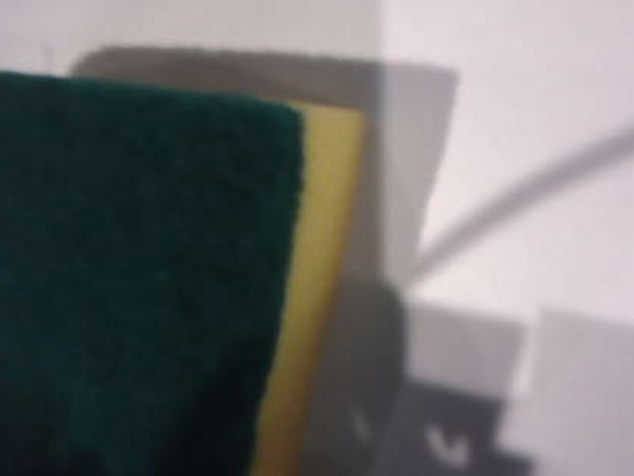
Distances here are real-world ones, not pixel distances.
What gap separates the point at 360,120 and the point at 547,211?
0.032m

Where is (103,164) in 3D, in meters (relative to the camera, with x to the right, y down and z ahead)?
(-0.031, -0.011, 0.100)

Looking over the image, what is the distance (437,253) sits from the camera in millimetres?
115

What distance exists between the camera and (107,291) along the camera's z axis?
10.1 cm

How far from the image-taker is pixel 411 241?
0.117 m

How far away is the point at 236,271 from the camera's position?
0.099 meters

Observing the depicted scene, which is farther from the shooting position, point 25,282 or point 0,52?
point 0,52

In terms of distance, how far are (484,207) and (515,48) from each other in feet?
0.082

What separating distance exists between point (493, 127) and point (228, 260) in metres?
0.047

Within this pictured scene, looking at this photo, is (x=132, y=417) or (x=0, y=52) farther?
(x=0, y=52)

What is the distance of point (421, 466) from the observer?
0.117 metres

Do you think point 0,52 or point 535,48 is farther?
point 0,52

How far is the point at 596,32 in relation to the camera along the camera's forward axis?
106 millimetres

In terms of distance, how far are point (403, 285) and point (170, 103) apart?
0.159ft

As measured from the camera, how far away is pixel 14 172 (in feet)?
0.337

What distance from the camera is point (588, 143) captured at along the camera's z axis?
0.106 metres

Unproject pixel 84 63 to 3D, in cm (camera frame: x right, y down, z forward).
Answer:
(-4.8, -3.6, 14.3)

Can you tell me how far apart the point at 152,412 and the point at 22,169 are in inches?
1.62

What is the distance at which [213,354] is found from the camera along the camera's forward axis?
10.1cm

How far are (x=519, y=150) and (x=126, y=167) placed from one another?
60mm

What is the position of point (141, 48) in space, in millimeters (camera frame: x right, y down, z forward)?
(-35, -37, 137)
